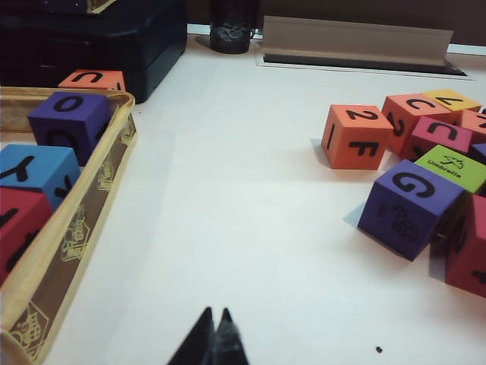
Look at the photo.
Input: Splitting the image with a vertical line between the green block @ column 451, row 165 and the orange block @ column 357, row 131, is the green block @ column 451, row 165 in the right or left part?
Output: Right
Input: If objects are stored in an array ordered by image column, with index 0 at the left, which gets index 0: the orange block @ column 357, row 131 or the green block @ column 451, row 165?
Output: The orange block
